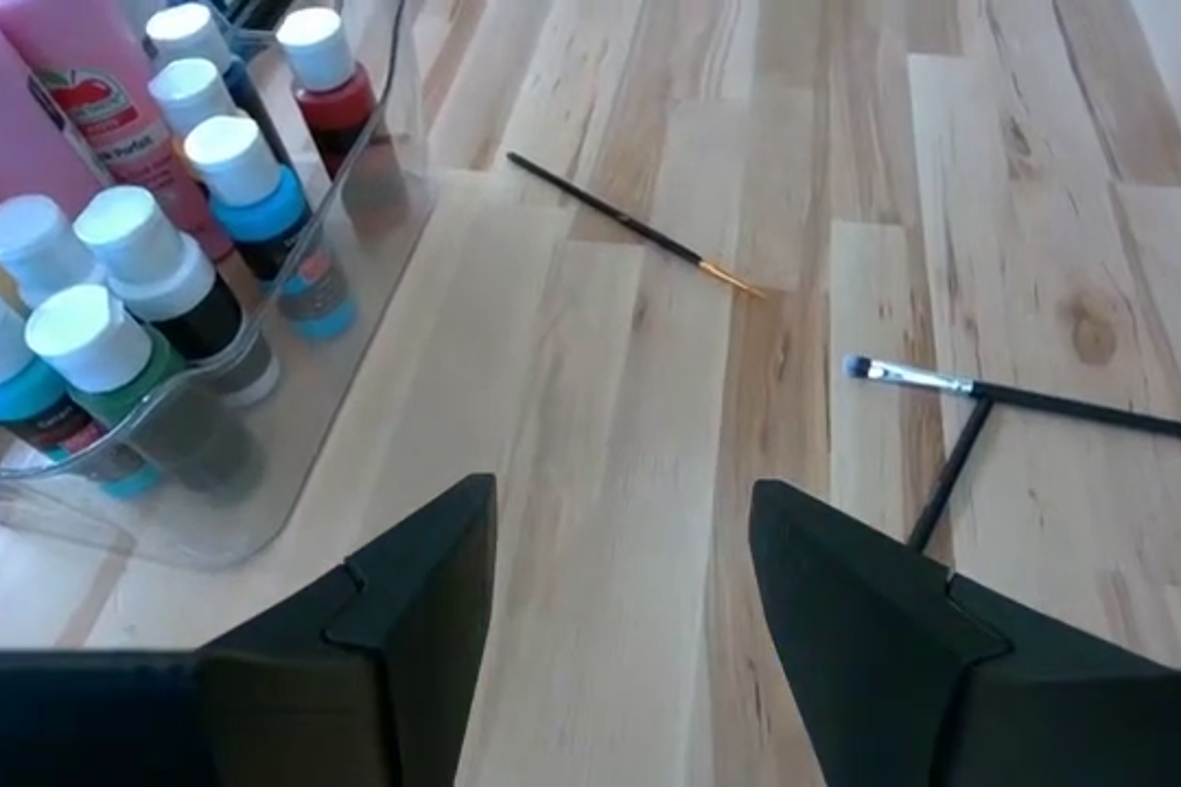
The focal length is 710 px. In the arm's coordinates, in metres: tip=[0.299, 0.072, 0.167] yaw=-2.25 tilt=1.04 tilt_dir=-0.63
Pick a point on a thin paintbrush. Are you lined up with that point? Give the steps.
Thin paintbrush: pixel (589, 197)
Going straight down, the gripper lands at: (640, 760)
Gap right in the picture: about -0.009 m
Gap up in the picture: about 0.258 m
Picture right, in the arm's axes = (cos(yaw), sin(yaw)) = (cos(-2.25), sin(-2.25)) = (-0.628, -0.778)
Picture up, in the arm's axes = (-sin(yaw), cos(yaw)) = (0.778, -0.628)
Move = gap right * picture right + gap up * picture up = -0.009 * (-0.628, -0.778) + 0.258 * (0.778, -0.628) = (0.206, -0.155) m
Goal = tip + move = (0.299, 0.072) + (0.206, -0.155) = (0.505, -0.083) m
Distance to move = sqrt(0.206^2 + (-0.155)^2) = 0.258 m
Lined up (within 0.02 m)? 0.258 >= 0.02, so no
